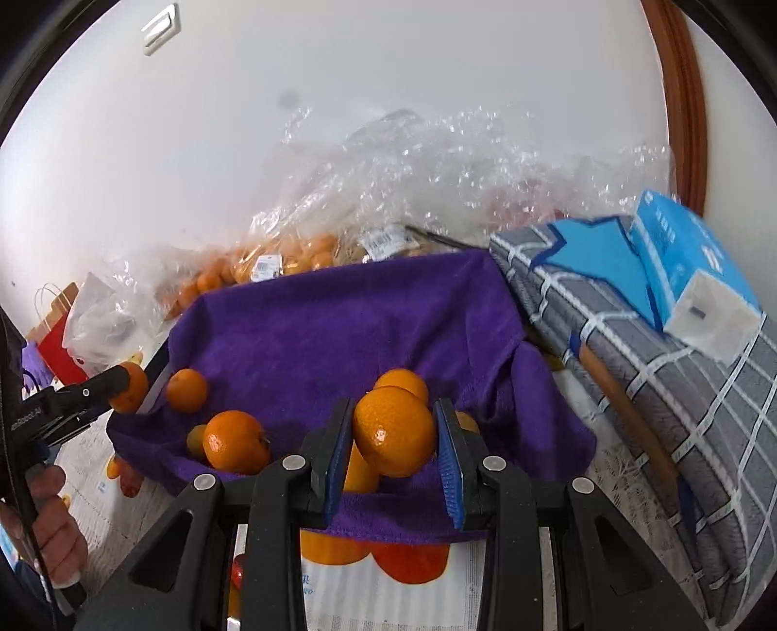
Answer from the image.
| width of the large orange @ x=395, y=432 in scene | 0.03 m |
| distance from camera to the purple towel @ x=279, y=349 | 0.25 m |
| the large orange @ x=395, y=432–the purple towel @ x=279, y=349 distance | 0.18 m |
